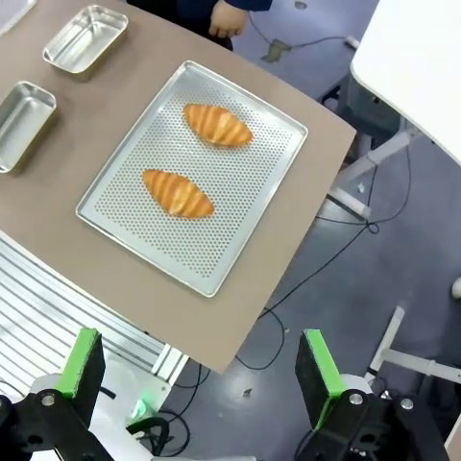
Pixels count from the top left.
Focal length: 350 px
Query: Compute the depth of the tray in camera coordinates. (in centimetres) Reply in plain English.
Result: Roughly 65.3 centimeters from the viewpoint.
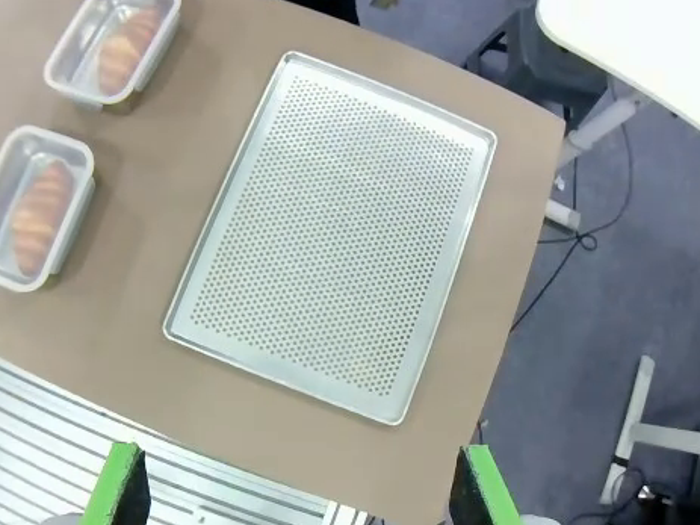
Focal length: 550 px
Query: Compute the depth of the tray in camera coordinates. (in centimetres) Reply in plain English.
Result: Roughly 66.9 centimeters from the viewpoint.
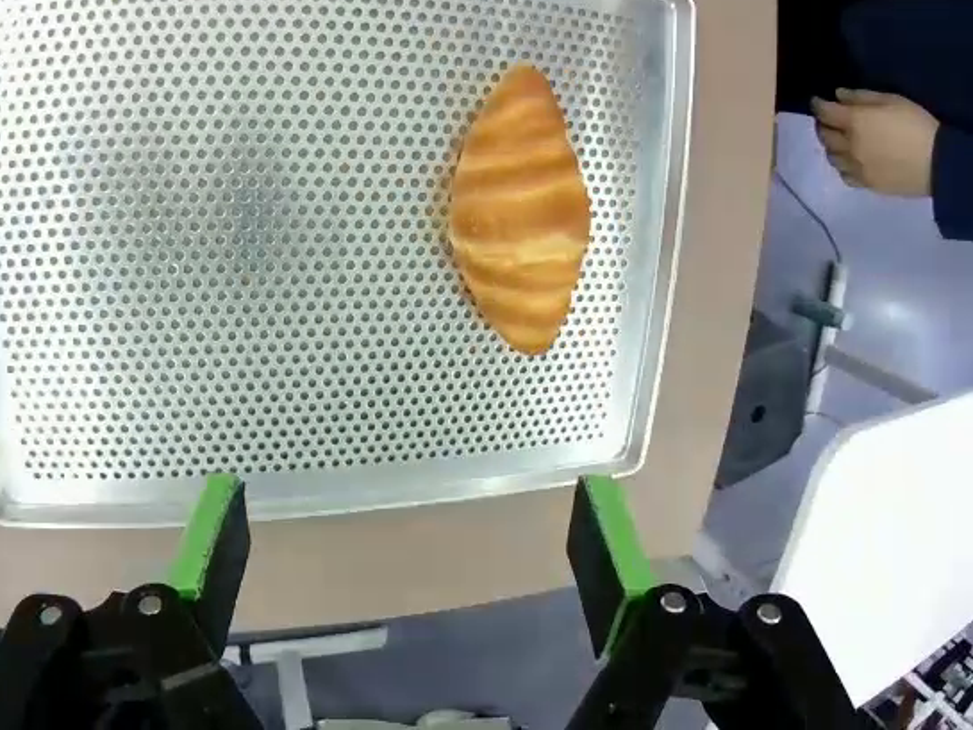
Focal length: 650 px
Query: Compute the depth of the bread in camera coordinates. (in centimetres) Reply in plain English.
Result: Roughly 29.3 centimeters from the viewpoint.
